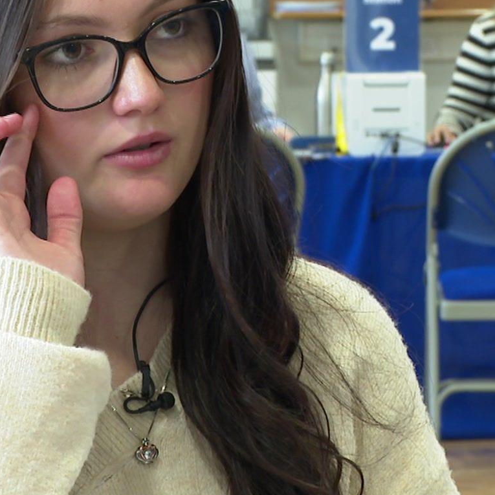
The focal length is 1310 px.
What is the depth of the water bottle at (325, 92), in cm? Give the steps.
Opposite edges: (327, 49), (322, 136)
Actual span ≈ 30.4 cm
Apparent span = √((327 − 322)² + (136 − 49)²) = 87 px
Depth = focal length × actual span / apparent span = 1310 × 30.4 / 87 = 457.7 cm
